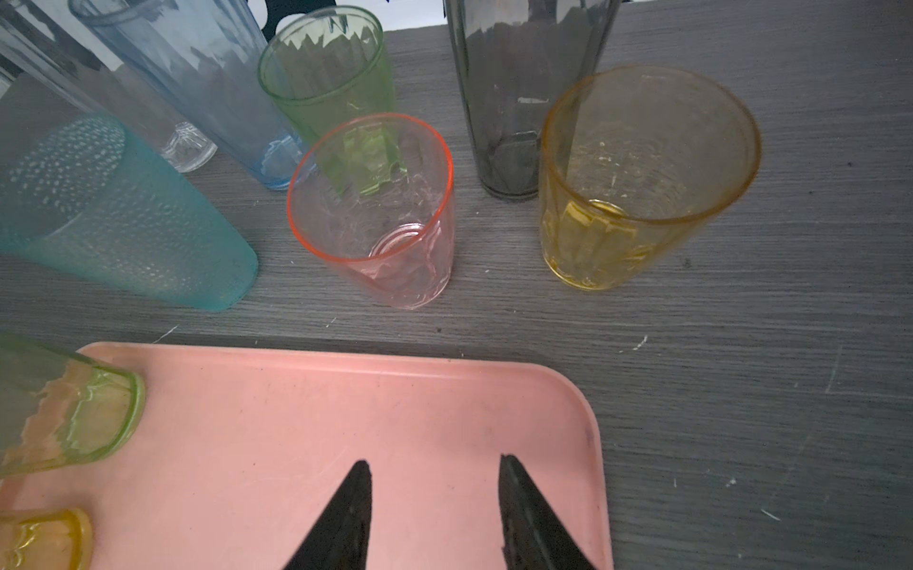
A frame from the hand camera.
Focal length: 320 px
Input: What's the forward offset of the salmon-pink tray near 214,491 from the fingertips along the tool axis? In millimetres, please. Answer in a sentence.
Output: The forward distance from the fingertips along the gripper's axis to the salmon-pink tray near 214,491 is 63 millimetres.
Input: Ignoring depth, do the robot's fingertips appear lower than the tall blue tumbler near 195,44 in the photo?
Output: Yes.
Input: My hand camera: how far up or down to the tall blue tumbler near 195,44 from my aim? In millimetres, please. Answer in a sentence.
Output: Relative to where the jaws point in the wrist view, the tall blue tumbler near 195,44 is 122 millimetres up.
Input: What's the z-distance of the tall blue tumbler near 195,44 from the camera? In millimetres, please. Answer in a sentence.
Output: The range from the camera to the tall blue tumbler near 195,44 is 179 millimetres.
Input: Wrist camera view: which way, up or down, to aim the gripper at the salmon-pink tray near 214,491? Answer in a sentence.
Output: To be aimed dead at the salmon-pink tray near 214,491, I should move in my camera view down.
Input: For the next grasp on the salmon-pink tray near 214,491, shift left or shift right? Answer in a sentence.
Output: The salmon-pink tray near 214,491 lies to the gripper's left.
